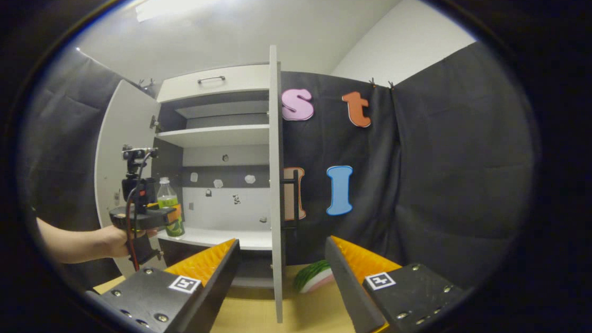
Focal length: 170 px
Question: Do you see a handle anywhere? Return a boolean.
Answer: True

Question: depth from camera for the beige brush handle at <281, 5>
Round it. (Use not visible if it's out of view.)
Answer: not visible

